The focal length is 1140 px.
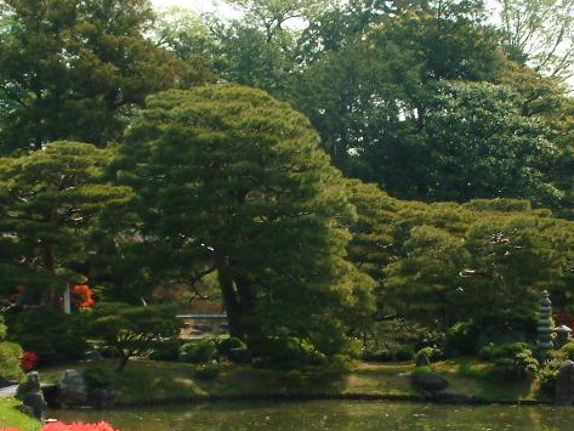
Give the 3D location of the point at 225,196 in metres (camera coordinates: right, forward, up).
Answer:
(-1.29, 24.09, 0.40)

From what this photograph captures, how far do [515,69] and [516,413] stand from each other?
21.6 m

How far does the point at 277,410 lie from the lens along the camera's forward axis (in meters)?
21.1

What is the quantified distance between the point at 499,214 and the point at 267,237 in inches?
251

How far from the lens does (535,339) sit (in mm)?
25418

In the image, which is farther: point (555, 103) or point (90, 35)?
point (555, 103)

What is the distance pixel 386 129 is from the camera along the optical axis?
1463 inches

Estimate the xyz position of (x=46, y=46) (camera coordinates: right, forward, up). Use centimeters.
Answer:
(-609, 2972, 427)

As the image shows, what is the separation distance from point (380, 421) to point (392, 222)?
939cm

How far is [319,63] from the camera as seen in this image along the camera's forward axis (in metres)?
38.2

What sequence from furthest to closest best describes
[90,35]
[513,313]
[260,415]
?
[90,35] > [513,313] > [260,415]

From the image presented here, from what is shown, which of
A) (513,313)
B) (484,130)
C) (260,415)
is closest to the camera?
(260,415)

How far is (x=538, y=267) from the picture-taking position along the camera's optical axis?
25821 mm

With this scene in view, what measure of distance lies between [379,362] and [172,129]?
23.8 ft

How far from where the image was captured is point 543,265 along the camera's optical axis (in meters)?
25.9

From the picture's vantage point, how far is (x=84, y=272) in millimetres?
27400

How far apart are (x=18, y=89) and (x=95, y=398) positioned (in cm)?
1662

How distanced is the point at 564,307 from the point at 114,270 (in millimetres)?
10968

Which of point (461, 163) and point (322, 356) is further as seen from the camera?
point (461, 163)

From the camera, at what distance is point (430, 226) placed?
27.2 meters

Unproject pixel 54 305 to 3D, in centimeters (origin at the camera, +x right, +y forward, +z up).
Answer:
(-510, 2526, -198)

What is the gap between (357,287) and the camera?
80.6ft

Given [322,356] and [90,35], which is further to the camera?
[90,35]
